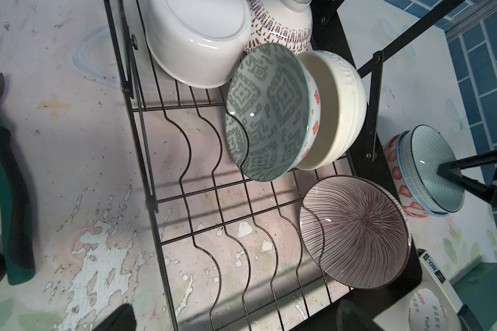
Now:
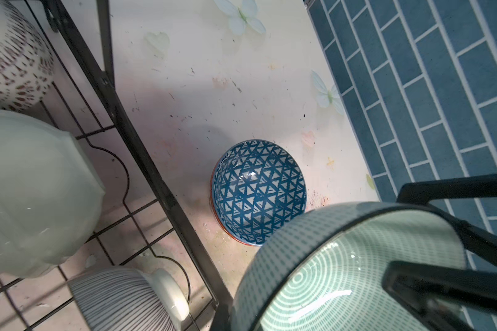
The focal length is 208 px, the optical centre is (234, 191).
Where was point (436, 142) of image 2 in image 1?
out of view
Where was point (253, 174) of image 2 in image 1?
hidden
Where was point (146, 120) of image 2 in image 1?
hidden
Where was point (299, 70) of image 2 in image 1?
[437, 94]
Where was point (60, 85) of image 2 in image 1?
hidden
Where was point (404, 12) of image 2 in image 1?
out of view
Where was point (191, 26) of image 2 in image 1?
[365, 40]
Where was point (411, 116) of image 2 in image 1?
out of view
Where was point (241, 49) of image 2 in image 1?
[397, 65]
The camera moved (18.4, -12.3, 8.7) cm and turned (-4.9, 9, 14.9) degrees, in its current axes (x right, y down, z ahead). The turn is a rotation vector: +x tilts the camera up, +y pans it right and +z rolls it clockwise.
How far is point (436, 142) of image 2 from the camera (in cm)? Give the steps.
Same point in image 1: out of view, so can't triangulate
Depth by eye ≈ 41.9 cm
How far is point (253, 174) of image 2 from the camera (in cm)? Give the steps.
Same point in image 1: hidden, so can't triangulate
Depth by eye ≈ 28.9 cm
